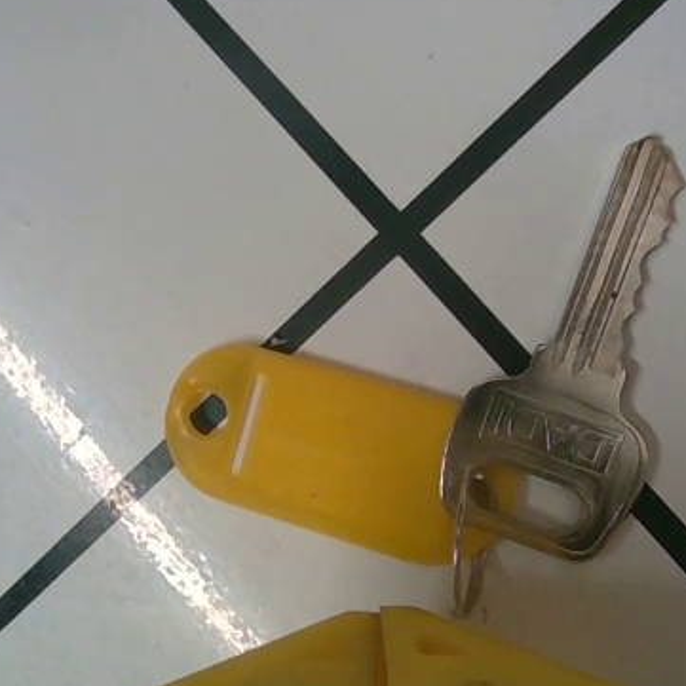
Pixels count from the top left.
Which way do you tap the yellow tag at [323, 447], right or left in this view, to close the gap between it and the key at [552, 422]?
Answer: right
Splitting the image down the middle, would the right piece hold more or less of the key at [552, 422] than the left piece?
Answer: more
